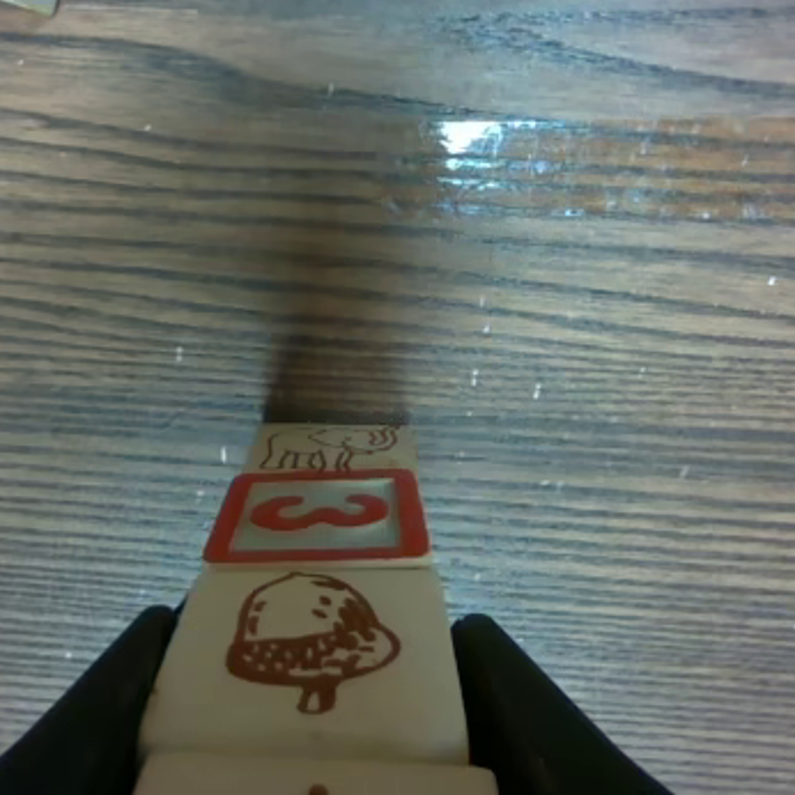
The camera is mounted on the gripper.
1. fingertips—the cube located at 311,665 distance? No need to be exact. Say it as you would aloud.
two centimetres
